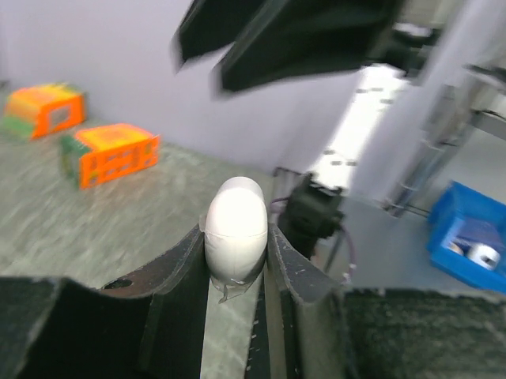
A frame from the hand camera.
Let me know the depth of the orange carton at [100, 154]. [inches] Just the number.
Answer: 20.3
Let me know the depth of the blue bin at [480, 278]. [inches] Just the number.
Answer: 23.1
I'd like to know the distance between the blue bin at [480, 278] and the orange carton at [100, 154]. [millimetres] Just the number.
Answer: 730
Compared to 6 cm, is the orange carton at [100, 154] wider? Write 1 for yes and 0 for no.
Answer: 1
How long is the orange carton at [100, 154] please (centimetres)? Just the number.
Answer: 17.2
